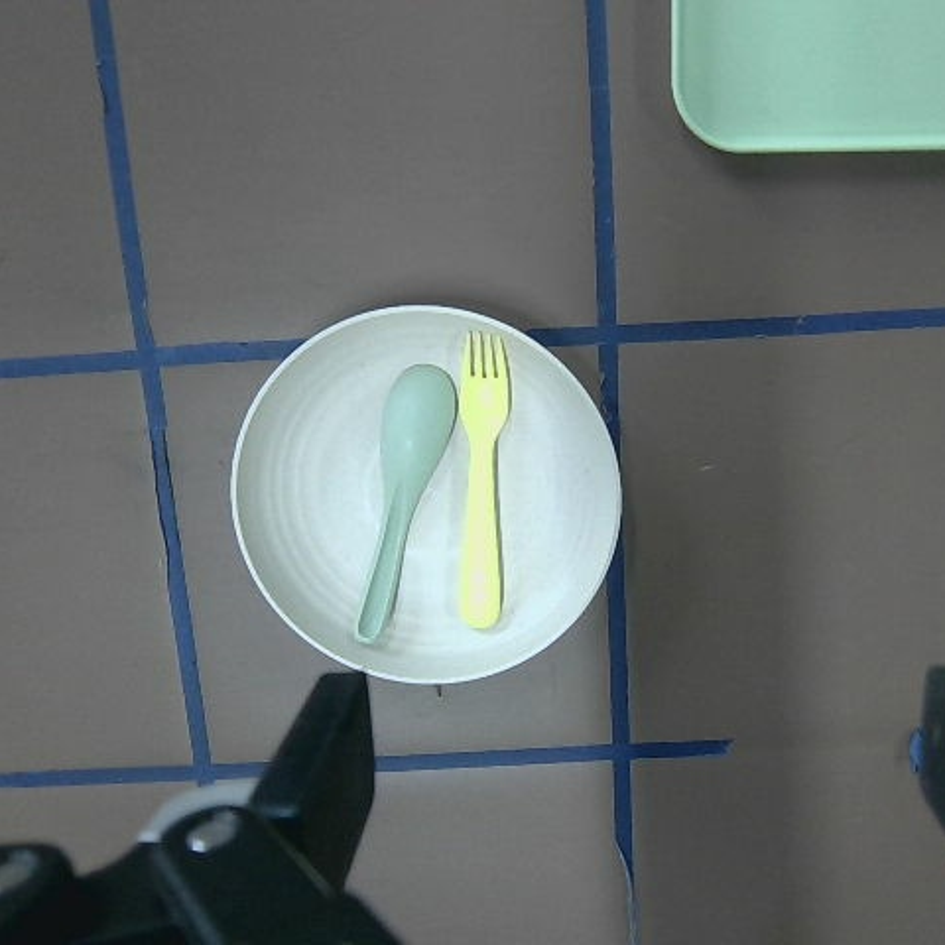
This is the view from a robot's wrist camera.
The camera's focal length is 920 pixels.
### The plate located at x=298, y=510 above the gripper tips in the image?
Yep.

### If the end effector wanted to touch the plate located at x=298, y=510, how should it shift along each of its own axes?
Left 16.9 cm, down 5.2 cm and forward 32.5 cm.

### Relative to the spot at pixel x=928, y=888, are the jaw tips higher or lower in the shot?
Higher.

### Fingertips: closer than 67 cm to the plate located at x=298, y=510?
Yep.

